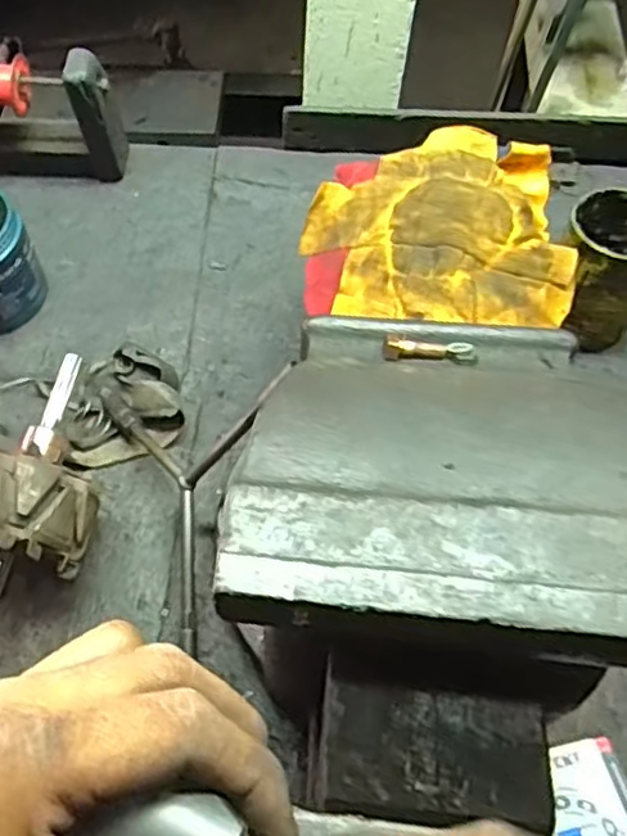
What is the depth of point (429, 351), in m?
0.412
